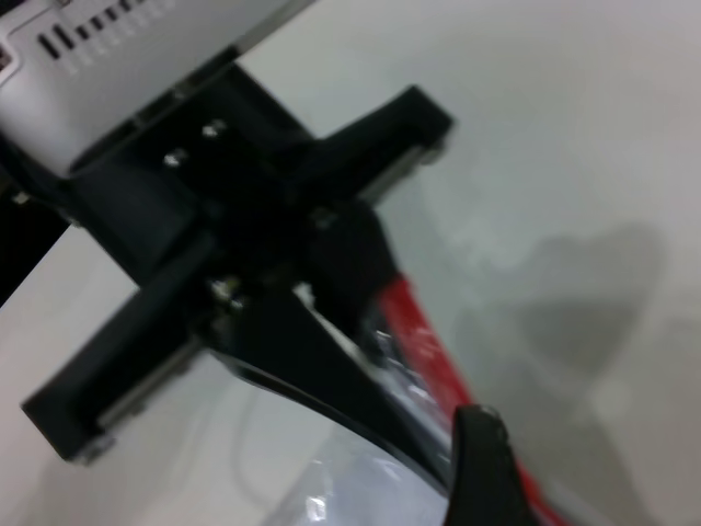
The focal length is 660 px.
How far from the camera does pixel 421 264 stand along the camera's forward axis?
32.1cm

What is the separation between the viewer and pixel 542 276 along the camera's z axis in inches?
10.87

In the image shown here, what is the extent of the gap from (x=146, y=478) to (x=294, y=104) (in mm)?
266

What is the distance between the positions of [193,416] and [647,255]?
24.6 cm

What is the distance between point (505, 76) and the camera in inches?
13.85

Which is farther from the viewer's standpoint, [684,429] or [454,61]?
[454,61]

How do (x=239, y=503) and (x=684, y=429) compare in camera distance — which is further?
(x=239, y=503)

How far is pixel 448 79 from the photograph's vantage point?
37.9 centimetres

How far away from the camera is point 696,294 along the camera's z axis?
232 millimetres

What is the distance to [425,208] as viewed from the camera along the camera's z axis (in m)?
0.339

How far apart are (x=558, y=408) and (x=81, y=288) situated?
414 mm

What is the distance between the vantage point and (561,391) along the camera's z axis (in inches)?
9.67

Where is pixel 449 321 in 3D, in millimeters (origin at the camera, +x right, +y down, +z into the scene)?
(46, 23, 292)

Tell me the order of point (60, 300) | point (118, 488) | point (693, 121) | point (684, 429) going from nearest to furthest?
point (684, 429)
point (693, 121)
point (118, 488)
point (60, 300)

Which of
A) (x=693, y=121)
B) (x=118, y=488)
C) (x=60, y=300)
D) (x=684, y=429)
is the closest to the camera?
(x=684, y=429)

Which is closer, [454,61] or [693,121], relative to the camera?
[693,121]

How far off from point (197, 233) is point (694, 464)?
164 mm

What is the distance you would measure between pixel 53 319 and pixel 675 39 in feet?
1.557

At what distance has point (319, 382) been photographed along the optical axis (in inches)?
6.09

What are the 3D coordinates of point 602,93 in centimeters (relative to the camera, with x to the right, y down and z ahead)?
(11.7, -7.9, 30.5)

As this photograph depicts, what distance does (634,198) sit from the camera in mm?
267

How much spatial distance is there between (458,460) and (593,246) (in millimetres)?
190

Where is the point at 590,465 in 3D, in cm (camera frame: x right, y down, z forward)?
(8.3, 6.6, 22.7)
